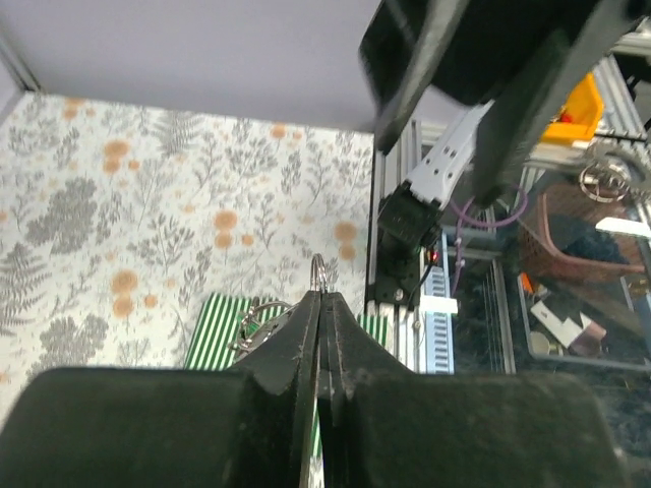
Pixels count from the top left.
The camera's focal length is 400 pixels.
The spot at [495, 183] has a depth from the camera of 12.1 cm.
Of the spot at [210, 234] and the spot at [45, 116], the more distant from the viewpoint is the spot at [45, 116].
Between the spot at [351, 302] and the spot at [557, 82], the one that comes first in depth is the spot at [557, 82].
The distance from the spot at [210, 234] to the spot at [45, 116] is 43.8 cm.
The photo places the spot at [468, 324] at a depth of 60.3 cm.
The Euclidean distance from the spot at [557, 82] to the spot at [548, 314] measures 59.4 cm.
The distance of the spot at [468, 324] from the spot at [495, 183] is about 52.7 cm.
